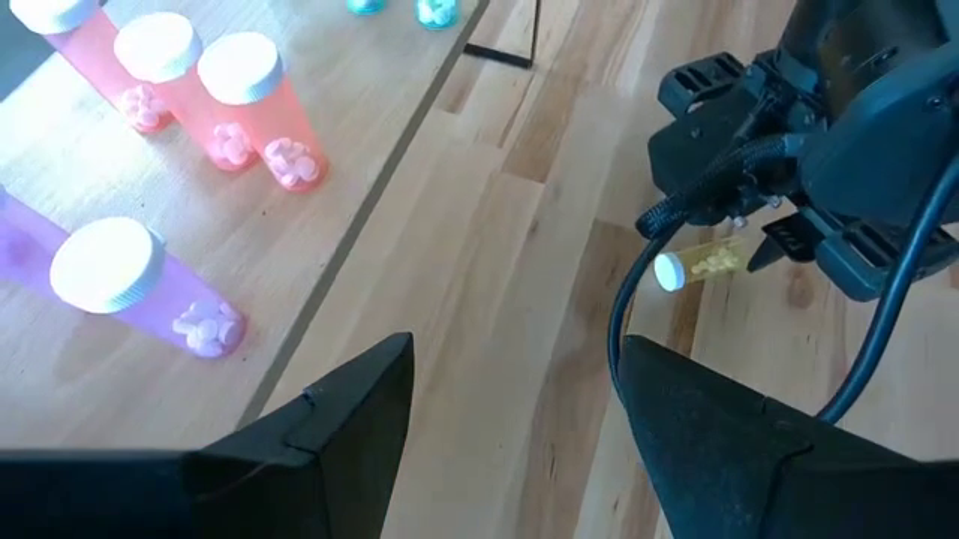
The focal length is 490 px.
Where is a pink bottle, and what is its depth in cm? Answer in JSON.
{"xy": [244, 80], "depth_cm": 15.6}
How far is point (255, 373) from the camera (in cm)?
17.6
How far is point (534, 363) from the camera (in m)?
0.321
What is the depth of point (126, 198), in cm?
21.0
